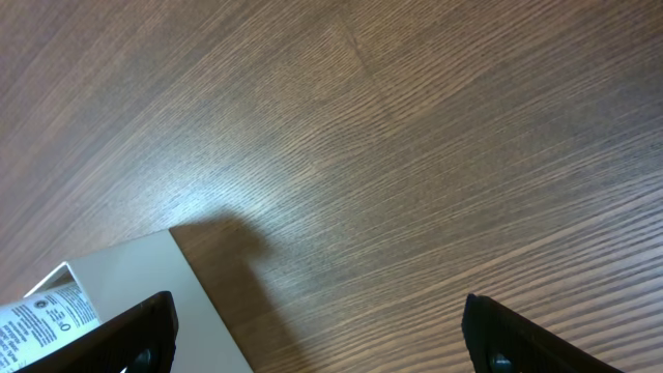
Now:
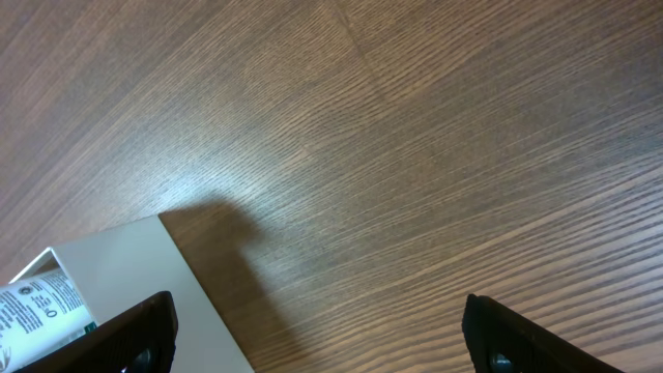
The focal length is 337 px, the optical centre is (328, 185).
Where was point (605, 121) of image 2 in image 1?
[611, 140]
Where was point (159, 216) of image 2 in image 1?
[169, 230]
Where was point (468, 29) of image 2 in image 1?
[474, 50]
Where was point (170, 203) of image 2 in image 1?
[181, 218]
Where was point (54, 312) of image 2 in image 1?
[68, 325]
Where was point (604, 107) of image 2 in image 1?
[609, 126]
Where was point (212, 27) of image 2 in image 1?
[225, 48]
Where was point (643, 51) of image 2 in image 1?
[647, 72]
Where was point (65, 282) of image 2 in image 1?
[79, 296]
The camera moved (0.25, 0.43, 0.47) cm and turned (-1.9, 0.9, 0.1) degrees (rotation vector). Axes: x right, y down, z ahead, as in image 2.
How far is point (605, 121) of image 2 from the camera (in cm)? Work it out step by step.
Same point in image 1: (611, 140)
Lens distortion: small
Corrected for the turn = (611, 140) rotated by (1.9, -0.9, -0.1) degrees = (603, 129)
Parallax in y = 129 - 121 = 8 px, too small to triangulate
Estimated depth: about 21.2 cm
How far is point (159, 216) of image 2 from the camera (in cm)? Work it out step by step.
Same point in image 1: (169, 230)
Lens distortion: small
Corrected for the turn = (169, 230) rotated by (1.9, -0.9, -0.1) degrees = (163, 219)
Parallax in x = 163 - 159 = 4 px, too small to triangulate
Estimated depth: about 33.7 cm
